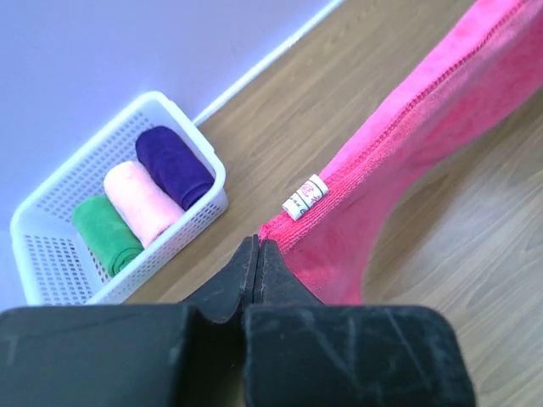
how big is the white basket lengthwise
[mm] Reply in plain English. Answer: I'd say 353 mm.
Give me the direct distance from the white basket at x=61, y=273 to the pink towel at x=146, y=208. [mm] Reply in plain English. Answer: About 204 mm, straight-line.
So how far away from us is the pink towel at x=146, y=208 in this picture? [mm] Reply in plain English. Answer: About 498 mm.
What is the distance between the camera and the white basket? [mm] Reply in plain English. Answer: Looks like 550 mm.
